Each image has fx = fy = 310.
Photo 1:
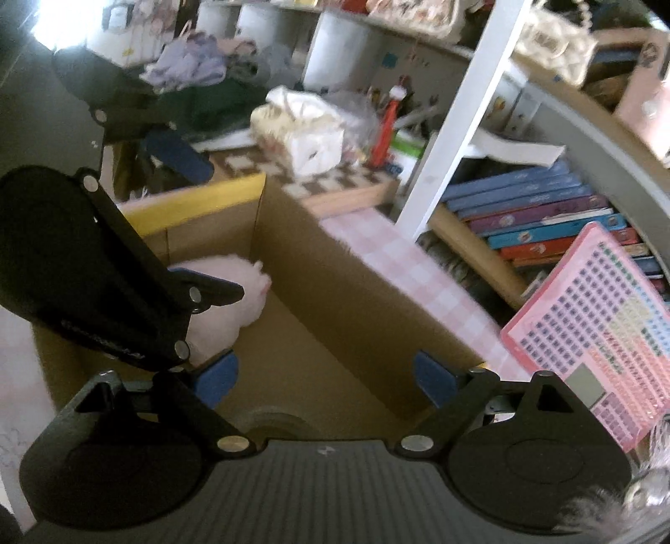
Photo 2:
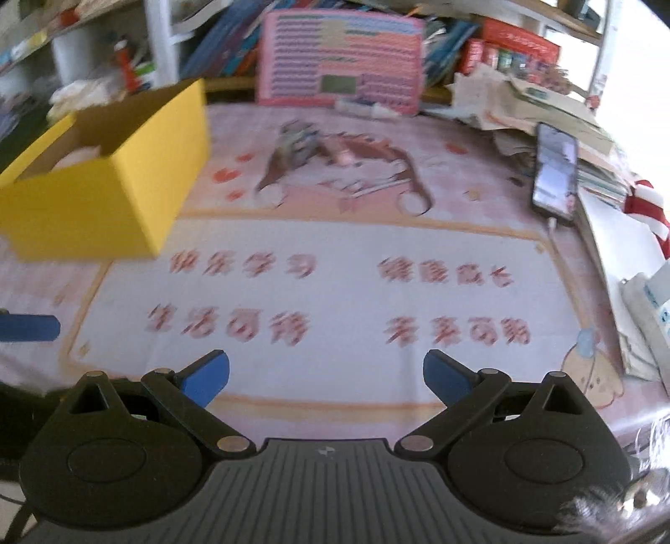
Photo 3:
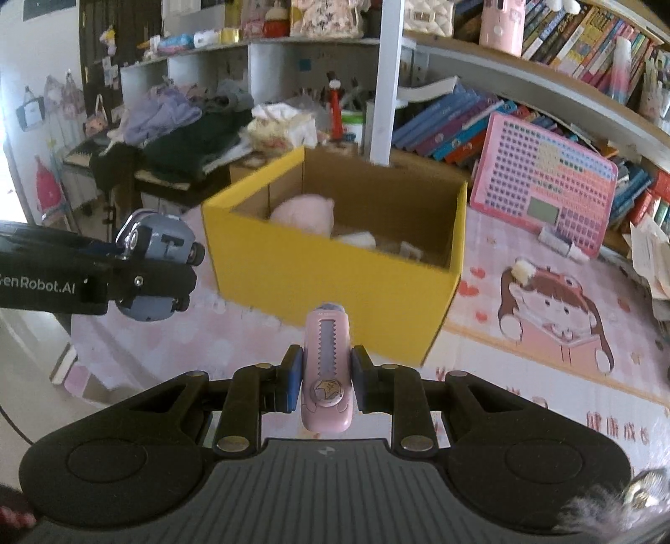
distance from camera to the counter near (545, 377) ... 27 centimeters
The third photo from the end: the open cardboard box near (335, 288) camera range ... 25 centimeters
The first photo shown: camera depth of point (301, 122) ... 39 centimeters
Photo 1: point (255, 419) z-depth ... 19 centimeters
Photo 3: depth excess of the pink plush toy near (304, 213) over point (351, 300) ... 10 centimeters
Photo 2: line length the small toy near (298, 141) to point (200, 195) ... 13 centimeters
